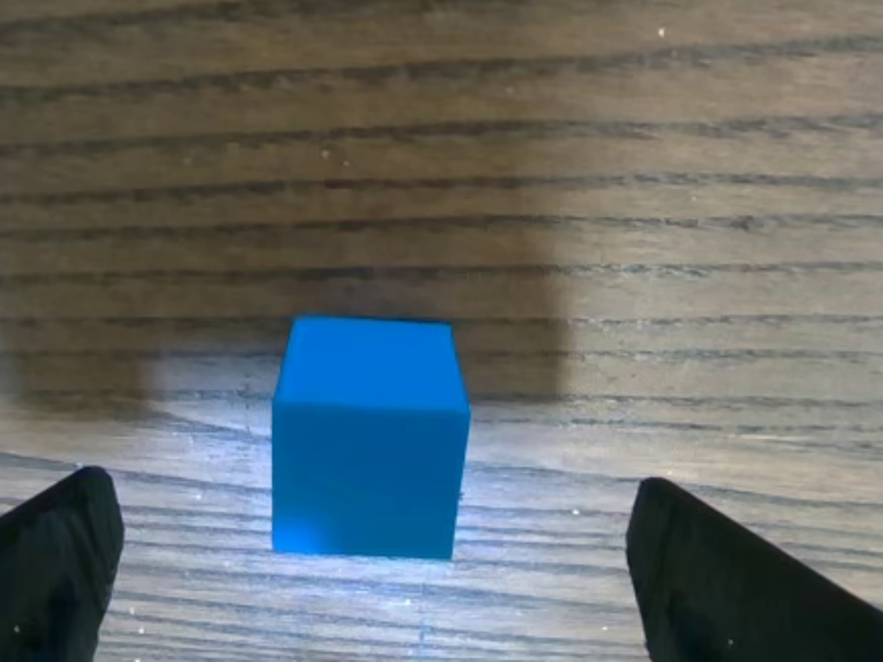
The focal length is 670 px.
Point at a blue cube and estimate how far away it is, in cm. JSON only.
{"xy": [370, 441], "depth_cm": 8.8}
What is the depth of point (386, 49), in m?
0.097
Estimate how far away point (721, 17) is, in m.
0.095
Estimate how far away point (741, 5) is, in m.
0.095
